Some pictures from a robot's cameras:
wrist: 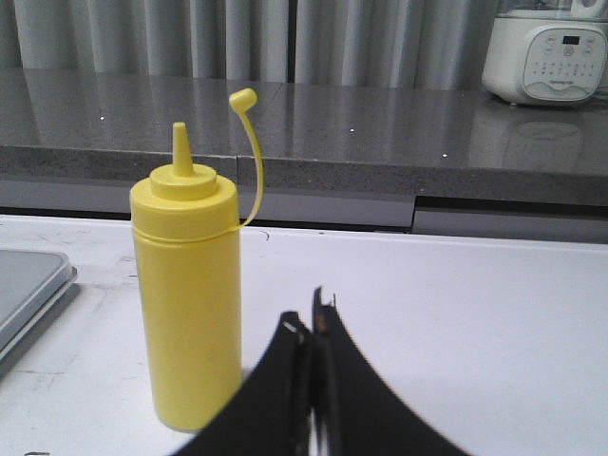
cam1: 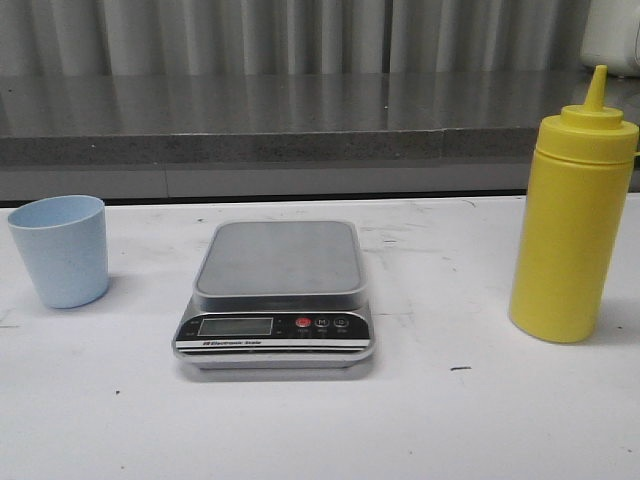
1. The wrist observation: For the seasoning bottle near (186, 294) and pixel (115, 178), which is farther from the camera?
Pixel (115, 178)
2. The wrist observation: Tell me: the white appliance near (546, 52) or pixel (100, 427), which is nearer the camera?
Pixel (100, 427)
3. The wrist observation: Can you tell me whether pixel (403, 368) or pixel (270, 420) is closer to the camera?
Pixel (270, 420)
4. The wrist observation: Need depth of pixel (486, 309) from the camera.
460 millimetres
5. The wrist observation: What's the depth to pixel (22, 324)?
375 millimetres
